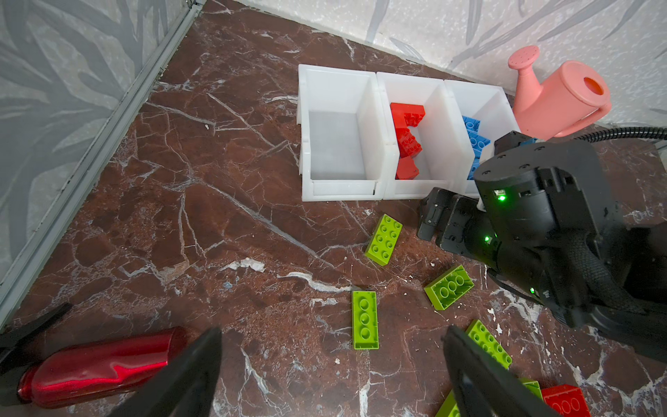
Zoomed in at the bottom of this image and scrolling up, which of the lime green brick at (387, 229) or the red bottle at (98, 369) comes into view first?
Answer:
the red bottle
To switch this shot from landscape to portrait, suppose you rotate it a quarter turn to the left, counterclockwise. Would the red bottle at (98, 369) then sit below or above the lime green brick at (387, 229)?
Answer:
below
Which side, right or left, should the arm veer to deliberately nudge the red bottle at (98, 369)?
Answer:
left
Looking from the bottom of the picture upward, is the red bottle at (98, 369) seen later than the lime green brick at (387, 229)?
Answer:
no
